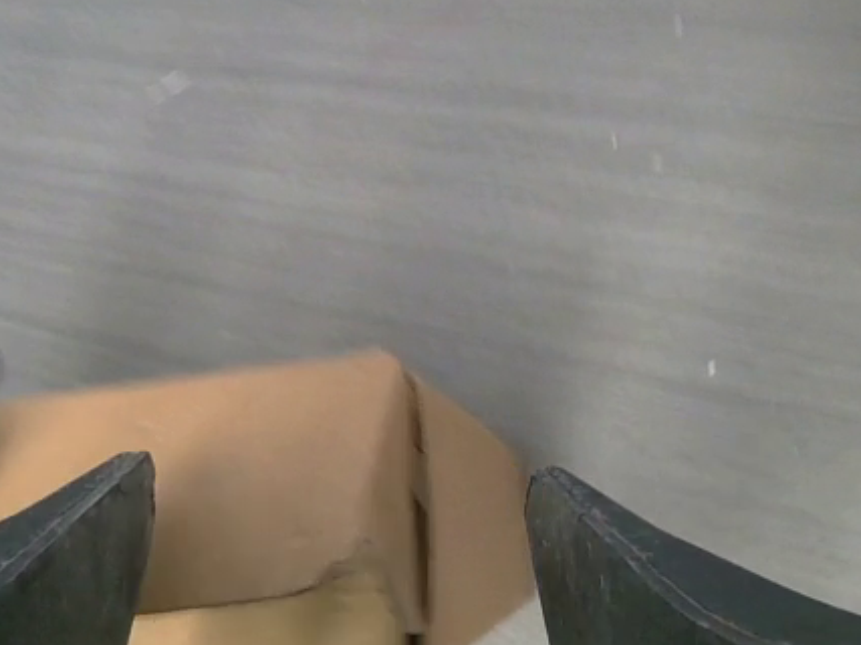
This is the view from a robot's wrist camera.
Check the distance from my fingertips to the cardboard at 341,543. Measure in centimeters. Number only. 1.1
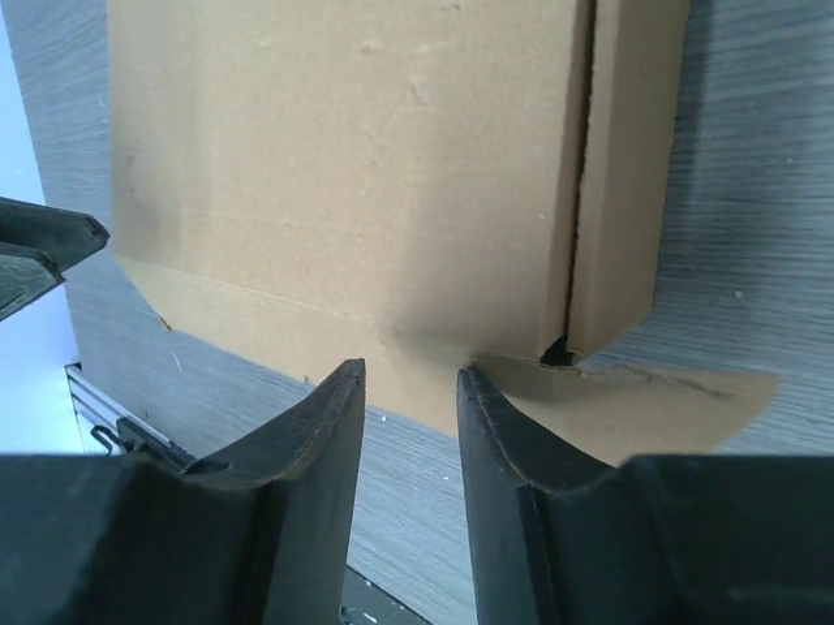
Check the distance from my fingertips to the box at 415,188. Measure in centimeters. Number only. 5.3
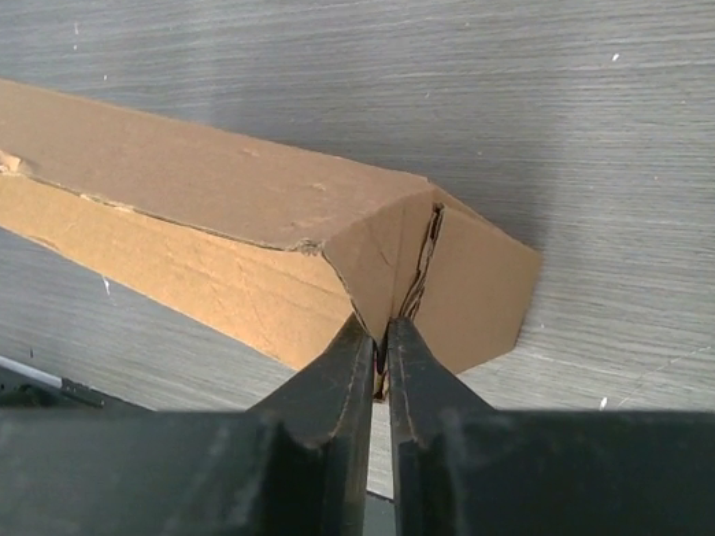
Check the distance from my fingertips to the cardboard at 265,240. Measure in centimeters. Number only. 4.4
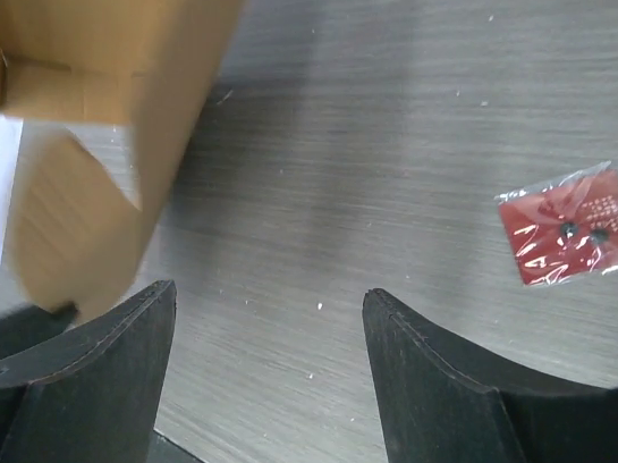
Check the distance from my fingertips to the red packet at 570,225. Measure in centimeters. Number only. 24.2
